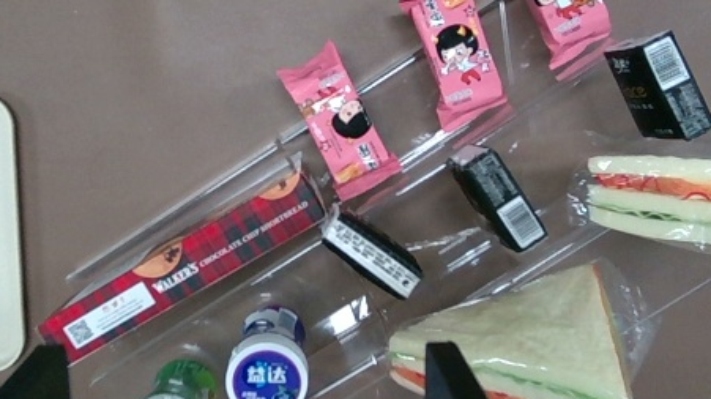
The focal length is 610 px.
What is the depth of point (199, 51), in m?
0.56
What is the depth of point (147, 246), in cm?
56.2
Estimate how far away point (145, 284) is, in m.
0.46
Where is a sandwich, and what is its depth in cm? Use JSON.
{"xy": [705, 202], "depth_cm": 34.8}
